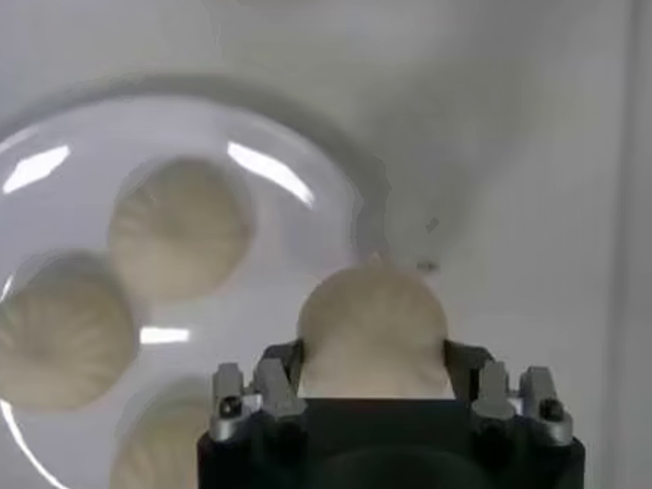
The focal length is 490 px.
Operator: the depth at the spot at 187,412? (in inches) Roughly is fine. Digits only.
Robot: 15
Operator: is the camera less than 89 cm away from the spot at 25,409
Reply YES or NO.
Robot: YES
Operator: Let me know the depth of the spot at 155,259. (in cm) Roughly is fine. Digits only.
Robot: 38
